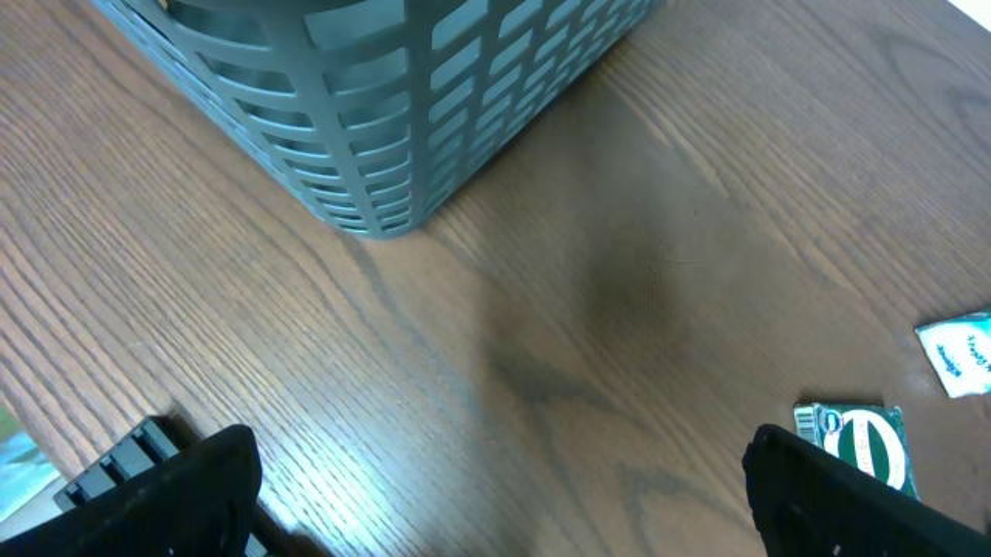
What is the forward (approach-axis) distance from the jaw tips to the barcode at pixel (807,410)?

Roughly 0.194 meters

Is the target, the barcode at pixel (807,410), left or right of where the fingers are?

Right

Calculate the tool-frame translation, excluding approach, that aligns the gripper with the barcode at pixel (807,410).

Right: 0.209 meters / down: 0.156 meters

